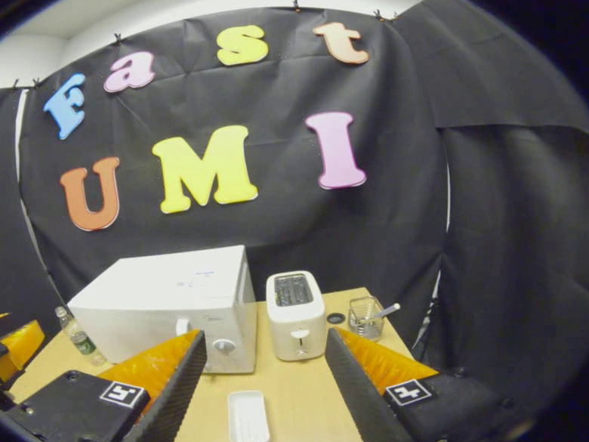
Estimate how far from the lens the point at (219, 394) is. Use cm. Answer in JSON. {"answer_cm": 37.4}
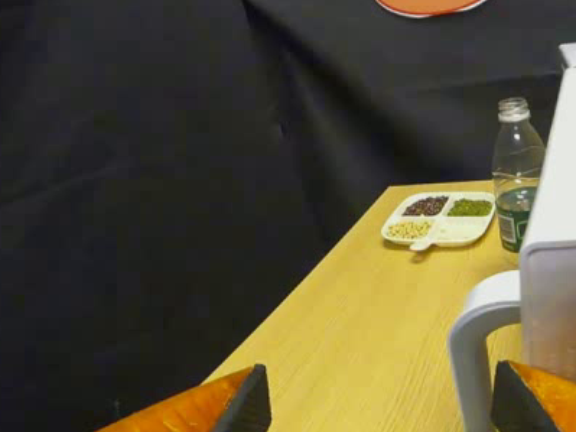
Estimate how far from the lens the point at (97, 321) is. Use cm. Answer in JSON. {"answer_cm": 76.8}
